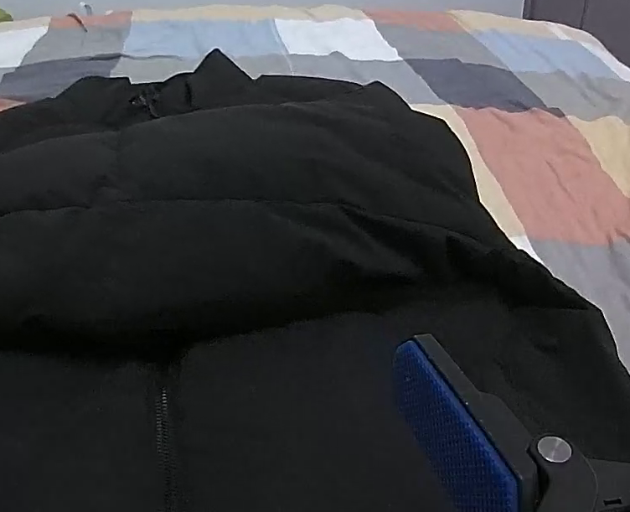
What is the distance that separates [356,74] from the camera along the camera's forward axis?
0.697m

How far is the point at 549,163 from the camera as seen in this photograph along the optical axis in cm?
56.0

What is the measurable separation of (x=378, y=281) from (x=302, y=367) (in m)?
0.080

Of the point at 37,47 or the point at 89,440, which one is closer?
the point at 89,440

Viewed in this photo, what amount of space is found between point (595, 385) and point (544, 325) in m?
0.062

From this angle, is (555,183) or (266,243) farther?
(555,183)

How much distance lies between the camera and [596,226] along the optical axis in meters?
0.482

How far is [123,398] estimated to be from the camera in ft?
0.860

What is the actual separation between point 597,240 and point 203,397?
0.406 metres

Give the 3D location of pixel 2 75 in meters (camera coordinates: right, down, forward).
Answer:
(-0.469, -0.274, 0.647)

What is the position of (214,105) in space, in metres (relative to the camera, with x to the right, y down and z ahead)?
(-0.099, -0.154, 0.503)

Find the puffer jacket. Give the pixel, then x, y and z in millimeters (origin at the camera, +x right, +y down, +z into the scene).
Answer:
[202, 232], at (-66, -14, 298)

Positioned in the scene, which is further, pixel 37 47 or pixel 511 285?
pixel 37 47

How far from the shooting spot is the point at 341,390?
282 millimetres

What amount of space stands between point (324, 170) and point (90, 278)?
0.166 metres

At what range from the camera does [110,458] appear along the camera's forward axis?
0.753ft

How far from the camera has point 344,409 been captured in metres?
0.271

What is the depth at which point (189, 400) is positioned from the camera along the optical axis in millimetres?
266
